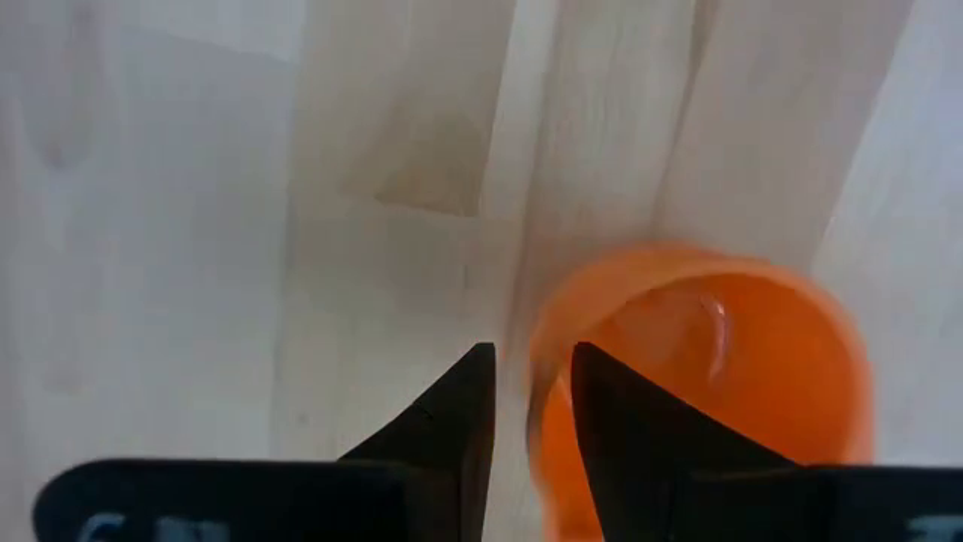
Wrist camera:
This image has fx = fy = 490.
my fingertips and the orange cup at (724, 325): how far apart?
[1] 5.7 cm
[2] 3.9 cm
1
